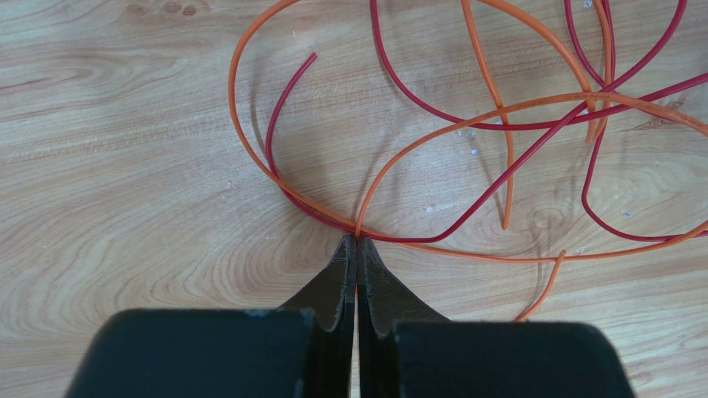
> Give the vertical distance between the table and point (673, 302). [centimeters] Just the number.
0.0
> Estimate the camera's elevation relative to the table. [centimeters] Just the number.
14.0
